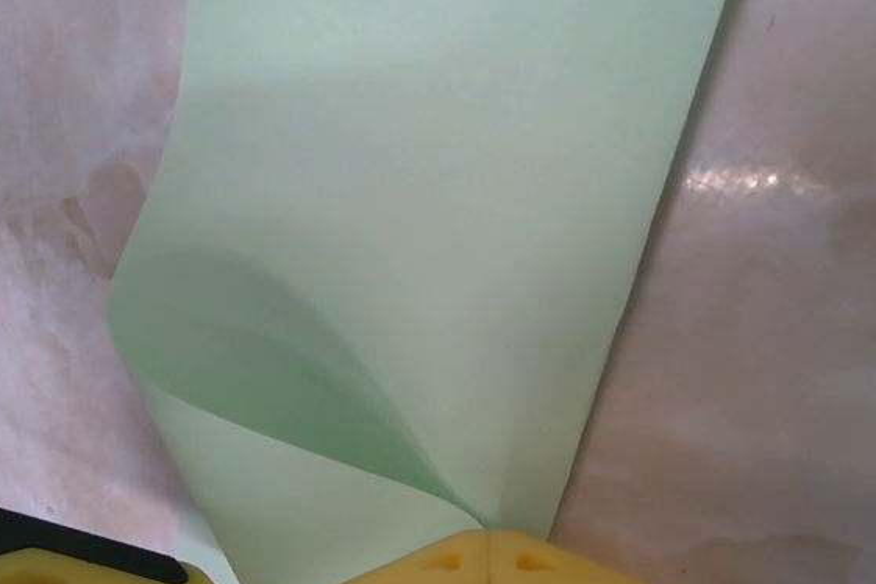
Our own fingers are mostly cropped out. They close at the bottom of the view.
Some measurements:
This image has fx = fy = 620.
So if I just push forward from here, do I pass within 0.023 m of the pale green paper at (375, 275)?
no
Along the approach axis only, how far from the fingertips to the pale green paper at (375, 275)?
0.9 in more.
